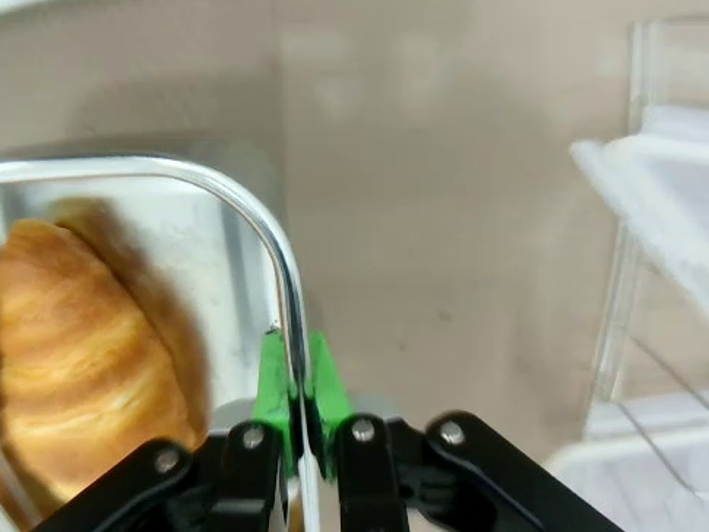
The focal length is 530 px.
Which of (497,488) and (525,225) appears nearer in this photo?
(497,488)

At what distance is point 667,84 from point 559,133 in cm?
6.5

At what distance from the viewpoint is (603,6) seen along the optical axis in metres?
0.21

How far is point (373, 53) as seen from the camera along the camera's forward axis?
217 millimetres

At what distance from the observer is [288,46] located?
0.708 ft

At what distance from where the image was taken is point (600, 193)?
0.23 meters

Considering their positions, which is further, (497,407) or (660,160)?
(497,407)

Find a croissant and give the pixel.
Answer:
(82, 361)

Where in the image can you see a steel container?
[139,170]

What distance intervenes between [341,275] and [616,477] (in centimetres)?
17.4

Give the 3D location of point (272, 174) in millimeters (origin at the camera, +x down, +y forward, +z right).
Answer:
(-41, 235, -37)

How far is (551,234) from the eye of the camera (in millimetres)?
242

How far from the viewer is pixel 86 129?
22.7 centimetres

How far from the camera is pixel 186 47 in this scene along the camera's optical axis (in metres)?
0.22

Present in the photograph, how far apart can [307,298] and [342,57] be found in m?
0.11

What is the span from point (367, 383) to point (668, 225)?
175 mm

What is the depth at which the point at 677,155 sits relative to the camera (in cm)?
22.5

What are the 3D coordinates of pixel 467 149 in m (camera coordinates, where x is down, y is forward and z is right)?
(-0.051, 0.230, 0.051)
